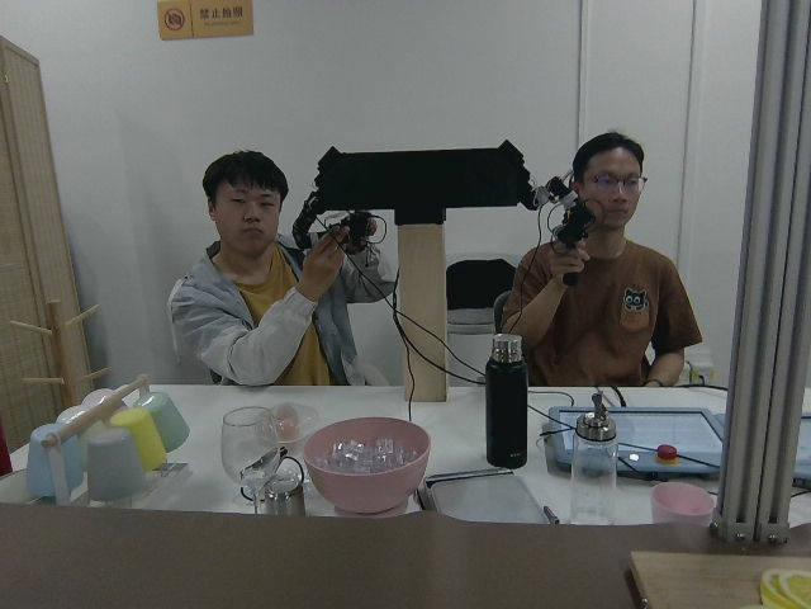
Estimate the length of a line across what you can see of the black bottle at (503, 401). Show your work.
Actual span ≈ 6.7 cm
Edge pixels: (485, 401), (526, 401)
Span in pixels = 526 - 485 = 41 px
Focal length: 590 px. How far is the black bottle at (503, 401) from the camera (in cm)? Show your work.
Distance = focal length * actual span / span in pixels = 590 * 6.7 / 41 = 96.4 cm
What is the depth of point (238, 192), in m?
1.363
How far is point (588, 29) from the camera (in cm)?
225.7
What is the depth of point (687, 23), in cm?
222.8
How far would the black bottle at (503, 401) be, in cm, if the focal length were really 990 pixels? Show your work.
Distance = focal length * actual span / span in pixels = 990 * 6.7 / 41 = 161.8 cm
